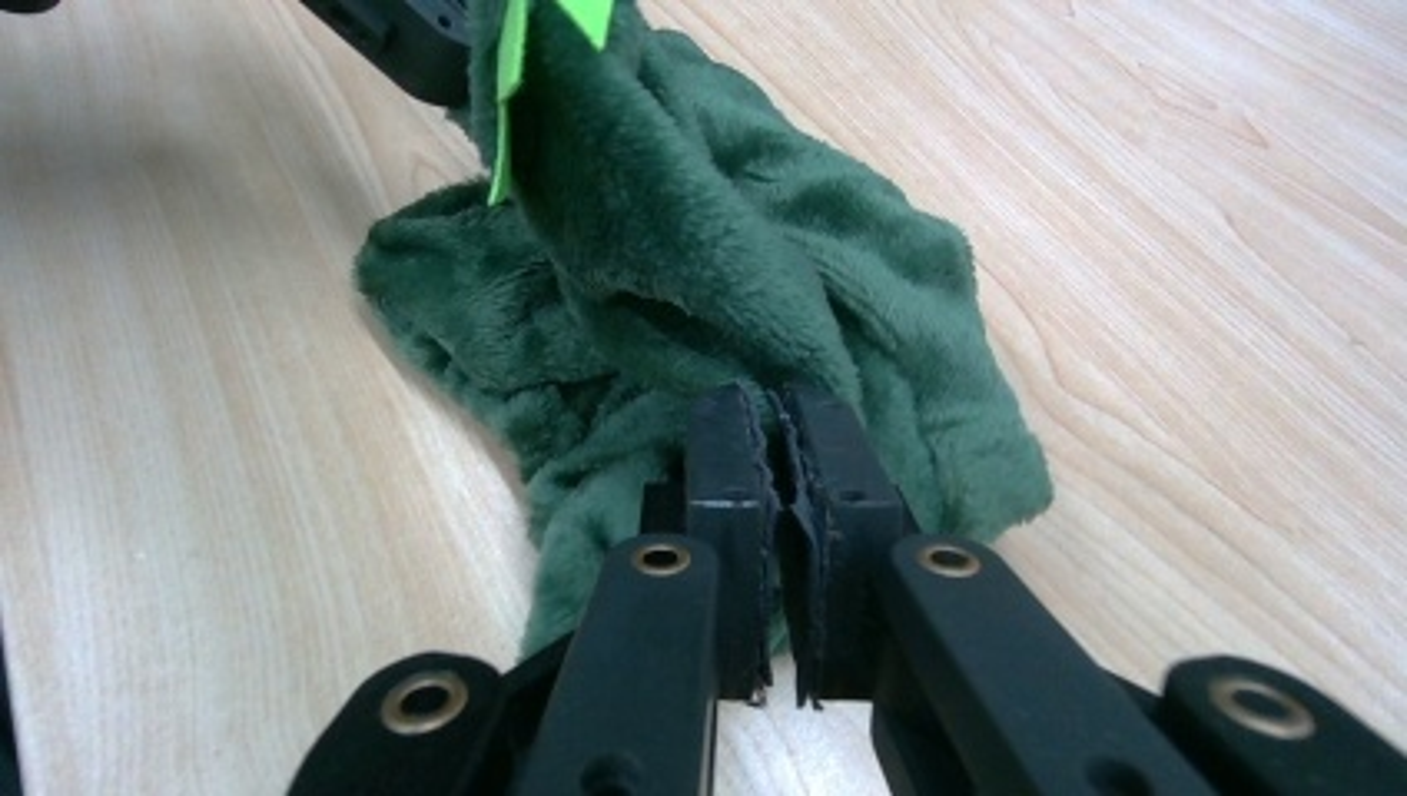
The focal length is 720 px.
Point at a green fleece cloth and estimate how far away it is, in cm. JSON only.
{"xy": [701, 257], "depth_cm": 10.4}
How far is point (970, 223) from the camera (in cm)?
23.9
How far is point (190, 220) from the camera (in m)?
0.217
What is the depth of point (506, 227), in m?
0.191
